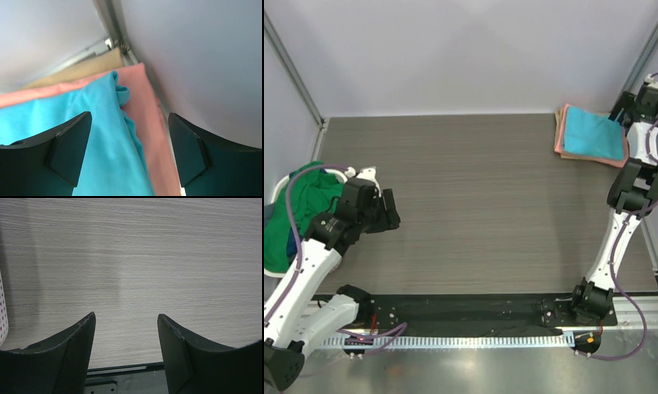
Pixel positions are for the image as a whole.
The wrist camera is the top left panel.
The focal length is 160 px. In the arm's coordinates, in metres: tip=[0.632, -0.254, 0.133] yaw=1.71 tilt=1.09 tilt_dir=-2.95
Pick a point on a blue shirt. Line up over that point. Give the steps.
Blue shirt: pixel (107, 141)
Going straight down, the gripper lands at: (132, 119)
Offset right in the image: about -0.023 m
Offset up in the image: about -0.022 m
Image right, in the arm's axes = (cos(yaw), sin(yaw)) = (cos(1.71), sin(1.71)) = (-0.139, 0.990)
Image up, in the arm's axes = (-sin(yaw), cos(yaw)) = (-0.990, -0.139)
Move = offset right * image right + offset up * image up = -0.023 * (-0.139, 0.990) + (-0.022) * (-0.990, -0.139) = (0.025, -0.020) m
Target = tip + move = (0.632, -0.254) + (0.025, -0.020) = (0.657, -0.274) m
Distance to move = sqrt(0.025^2 + (-0.020)^2) = 0.032 m
Lined up already (within 0.02 m)? 0.032 >= 0.02, so no
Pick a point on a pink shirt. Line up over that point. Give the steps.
Pink shirt: pixel (155, 134)
Going straight down, the gripper lands at: (132, 119)
Offset right in the image: about 0.028 m
Offset up in the image: about -0.016 m
Image right, in the arm's axes = (cos(yaw), sin(yaw)) = (cos(1.71), sin(1.71)) = (-0.139, 0.990)
Image up, in the arm's axes = (-sin(yaw), cos(yaw)) = (-0.990, -0.139)
Move = offset right * image right + offset up * image up = 0.028 * (-0.139, 0.990) + (-0.016) * (-0.990, -0.139) = (0.012, 0.030) m
Target = tip + move = (0.632, -0.254) + (0.012, 0.030) = (0.644, -0.224) m
Distance to move = sqrt(0.012^2 + 0.030^2) = 0.032 m
Lined up already (within 0.02 m)? 0.032 >= 0.02, so no
